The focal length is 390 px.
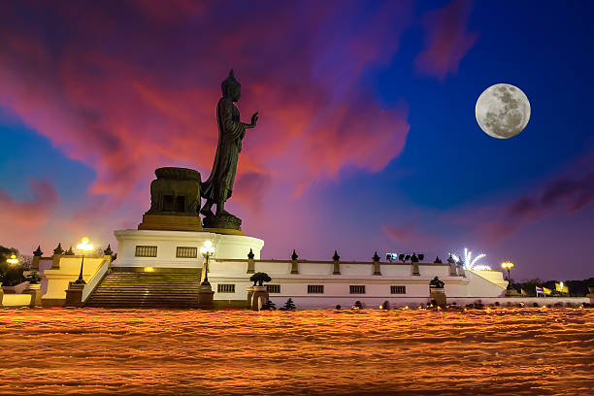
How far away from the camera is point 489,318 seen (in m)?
19.7

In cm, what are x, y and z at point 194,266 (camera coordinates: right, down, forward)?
(-830, 555, 3145)

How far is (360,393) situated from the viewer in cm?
662

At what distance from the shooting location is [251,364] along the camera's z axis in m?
8.96

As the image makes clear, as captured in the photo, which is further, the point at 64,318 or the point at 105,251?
the point at 105,251

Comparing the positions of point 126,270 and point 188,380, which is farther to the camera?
point 126,270

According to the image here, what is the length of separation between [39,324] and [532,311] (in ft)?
90.7

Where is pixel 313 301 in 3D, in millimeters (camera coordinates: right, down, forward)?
(1269, 8194, 30750)

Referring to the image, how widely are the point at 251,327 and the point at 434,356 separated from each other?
7.68 metres

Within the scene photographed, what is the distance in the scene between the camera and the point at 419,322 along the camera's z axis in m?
17.5

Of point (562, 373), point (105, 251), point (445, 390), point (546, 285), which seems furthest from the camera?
point (546, 285)

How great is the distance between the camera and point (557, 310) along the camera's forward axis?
26953 mm

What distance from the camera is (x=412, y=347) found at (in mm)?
11164

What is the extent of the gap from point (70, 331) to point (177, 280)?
14327mm

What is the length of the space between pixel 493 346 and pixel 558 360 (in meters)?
2.11

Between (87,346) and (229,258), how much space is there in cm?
2271

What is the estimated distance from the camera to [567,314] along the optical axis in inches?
888

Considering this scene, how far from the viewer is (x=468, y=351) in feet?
34.9

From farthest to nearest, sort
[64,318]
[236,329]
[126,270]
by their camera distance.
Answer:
[126,270] → [64,318] → [236,329]

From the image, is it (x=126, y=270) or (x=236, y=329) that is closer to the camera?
(x=236, y=329)

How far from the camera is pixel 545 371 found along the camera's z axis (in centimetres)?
848

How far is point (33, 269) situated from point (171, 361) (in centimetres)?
2956

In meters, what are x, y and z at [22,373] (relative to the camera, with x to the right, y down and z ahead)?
(-5.55, 3.55, 7.86)
